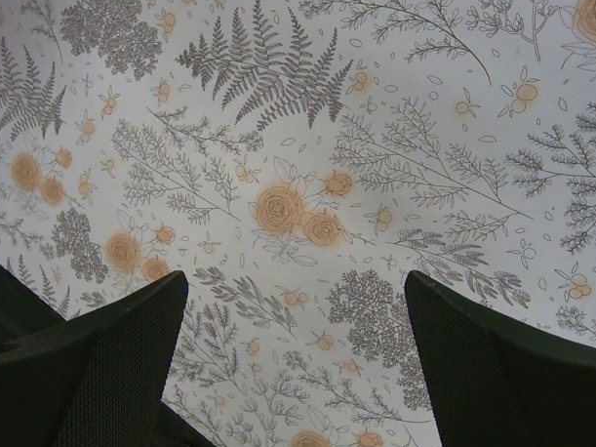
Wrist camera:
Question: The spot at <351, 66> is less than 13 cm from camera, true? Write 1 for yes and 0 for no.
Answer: 0

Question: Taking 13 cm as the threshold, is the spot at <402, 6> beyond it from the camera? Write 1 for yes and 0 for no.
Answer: 1

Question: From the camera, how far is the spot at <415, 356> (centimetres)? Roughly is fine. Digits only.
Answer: 31

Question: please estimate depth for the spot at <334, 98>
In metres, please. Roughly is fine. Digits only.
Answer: 0.31

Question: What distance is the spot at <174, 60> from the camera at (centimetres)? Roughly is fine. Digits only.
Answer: 34

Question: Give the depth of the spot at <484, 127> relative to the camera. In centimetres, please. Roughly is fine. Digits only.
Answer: 28

